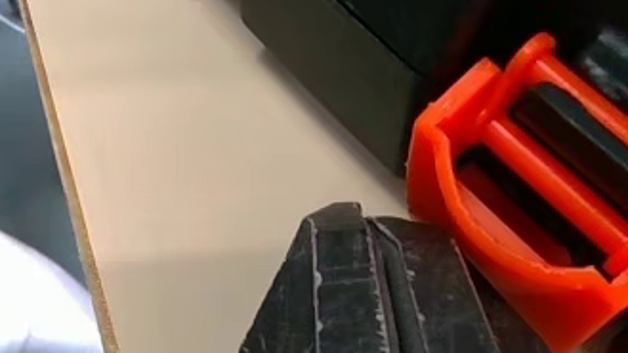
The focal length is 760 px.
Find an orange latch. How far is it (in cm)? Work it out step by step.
Location: (554, 187)
Edges: (475, 262), (621, 111)
Span in the image = sqrt((621 - 475)**2 + (262 - 111)**2) = 210 px
Actual span ~ 2.3 cm
Depth = focal length * actual span / span in the image = 760 * 2.3 / 210 = 8.3 cm
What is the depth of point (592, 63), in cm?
8.5
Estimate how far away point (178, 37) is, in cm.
14.4
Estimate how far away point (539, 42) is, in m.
0.087
